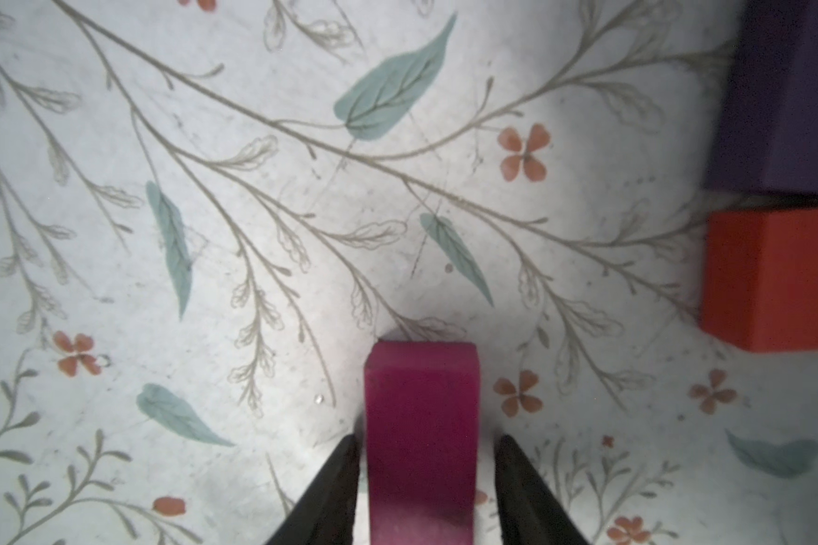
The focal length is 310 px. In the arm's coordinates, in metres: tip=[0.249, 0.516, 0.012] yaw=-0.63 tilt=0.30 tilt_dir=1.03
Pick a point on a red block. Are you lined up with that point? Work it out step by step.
Red block: at (795, 276)
Spot straight below the gripper: (431, 453)
Gap right in the picture ≈ 0.077 m
Gap up in the picture ≈ 0.055 m
Picture right, in the arm's axes = (cos(yaw), sin(yaw)) = (cos(-0.63), sin(-0.63)) = (0.808, -0.589)
Picture up, in the arm's axes = (-sin(yaw), cos(yaw)) = (0.589, 0.808)
Move = gap right × picture right + gap up × picture up = 0.077 × (0.808, -0.589) + 0.055 × (0.589, 0.808) = (0.095, -0.001) m
Goal = tip + move = (0.249, 0.516) + (0.095, -0.001) = (0.344, 0.515) m
Length of the move = √(0.095² + (-0.001)²) = 0.095 m
Lined up (within 0.02 m)? 0.095 ≥ 0.02, so no
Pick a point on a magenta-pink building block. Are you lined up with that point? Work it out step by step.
Magenta-pink building block: at (421, 412)
Spot straight below the gripper: (431, 453)
Gap right in the picture ≈ -0.002 m
Gap up in the picture ≈ 0.022 m
Picture right, in the arm's axes = (cos(yaw), sin(yaw)) = (cos(-0.63), sin(-0.63)) = (0.808, -0.589)
Picture up, in the arm's axes = (-sin(yaw), cos(yaw)) = (0.589, 0.808)
Move = gap right × picture right + gap up × picture up = -0.002 × (0.808, -0.589) + 0.022 × (0.589, 0.808) = (0.011, 0.019) m
Goal = tip + move = (0.249, 0.516) + (0.011, 0.019) = (0.260, 0.535) m
Length of the move = √(0.011² + 0.019²) = 0.022 m
Lined up (within 0.02 m)? 0.022 ≥ 0.02, so no
